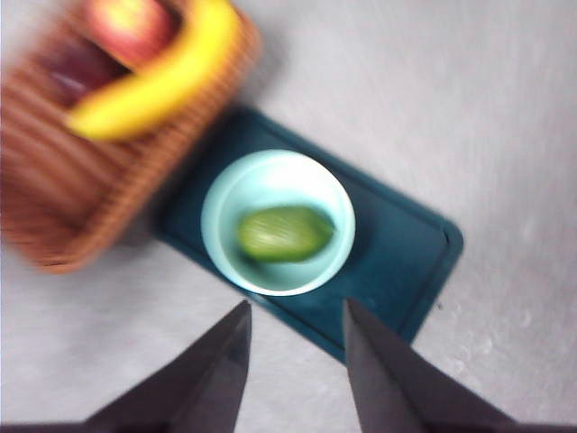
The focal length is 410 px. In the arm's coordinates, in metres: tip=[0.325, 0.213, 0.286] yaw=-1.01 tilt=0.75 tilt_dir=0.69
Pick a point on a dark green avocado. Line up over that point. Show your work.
Dark green avocado: pixel (286, 233)
Where the gripper would land: (329, 352)
Gap right in the image ≈ -0.032 m
Gap up in the image ≈ 0.091 m
Image right, in the arm's axes = (cos(yaw), sin(yaw)) = (cos(-1.01), sin(-1.01)) = (0.532, -0.847)
Image up, in the arm's axes = (-sin(yaw), cos(yaw)) = (0.847, 0.532)
Move = gap right * image right + gap up * image up = -0.032 * (0.532, -0.847) + 0.091 * (0.847, 0.532) = (0.060, 0.076) m
New position = tip + move = (0.325, 0.213) + (0.060, 0.076) = (0.385, 0.289) m
Length of the move = sqrt(0.060^2 + 0.076^2) = 0.097 m
Lined up before the move (within 0.02 m)? 0.097 >= 0.02, so no
